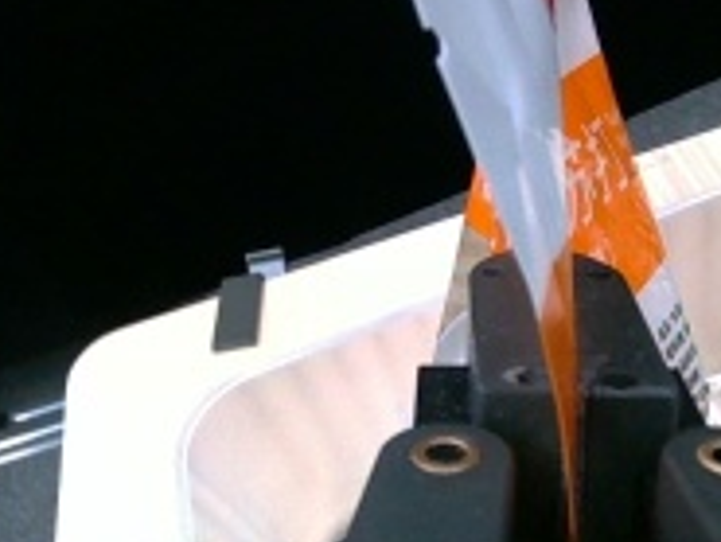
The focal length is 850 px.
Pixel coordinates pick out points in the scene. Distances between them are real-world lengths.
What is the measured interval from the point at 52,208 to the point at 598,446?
99.1 centimetres

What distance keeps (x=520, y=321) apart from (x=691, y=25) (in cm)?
102.2

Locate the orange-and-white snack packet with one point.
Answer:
(508, 37)

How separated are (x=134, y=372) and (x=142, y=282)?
0.707 m

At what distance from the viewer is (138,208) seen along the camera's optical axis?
1.015 meters

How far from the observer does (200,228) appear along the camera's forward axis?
1053mm

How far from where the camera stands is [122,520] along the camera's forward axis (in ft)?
1.182

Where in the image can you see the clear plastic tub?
(274, 446)

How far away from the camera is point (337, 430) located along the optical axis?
29.3 centimetres

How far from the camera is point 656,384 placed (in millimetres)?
75

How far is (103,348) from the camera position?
1.401ft

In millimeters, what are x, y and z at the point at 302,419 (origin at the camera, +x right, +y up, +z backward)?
(-18, -49, -284)

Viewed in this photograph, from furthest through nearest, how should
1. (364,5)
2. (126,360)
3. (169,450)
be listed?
(364,5)
(126,360)
(169,450)

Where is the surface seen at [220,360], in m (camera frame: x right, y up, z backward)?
(-0.063, -0.041, -0.403)

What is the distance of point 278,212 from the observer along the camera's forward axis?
1058mm

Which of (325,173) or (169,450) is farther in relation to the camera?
(325,173)

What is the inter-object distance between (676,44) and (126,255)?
0.718 m

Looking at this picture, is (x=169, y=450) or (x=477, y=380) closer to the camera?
(x=477, y=380)

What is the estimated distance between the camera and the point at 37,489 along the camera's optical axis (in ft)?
4.006
